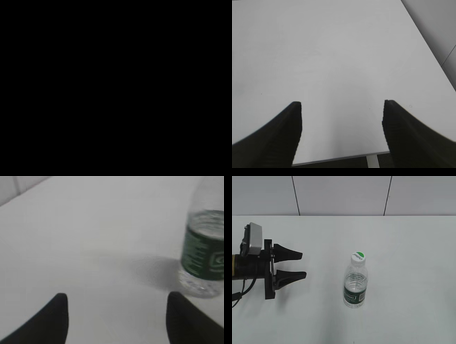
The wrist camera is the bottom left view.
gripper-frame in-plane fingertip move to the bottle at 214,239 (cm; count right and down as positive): +8.8, -0.8
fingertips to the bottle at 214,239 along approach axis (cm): 8.8
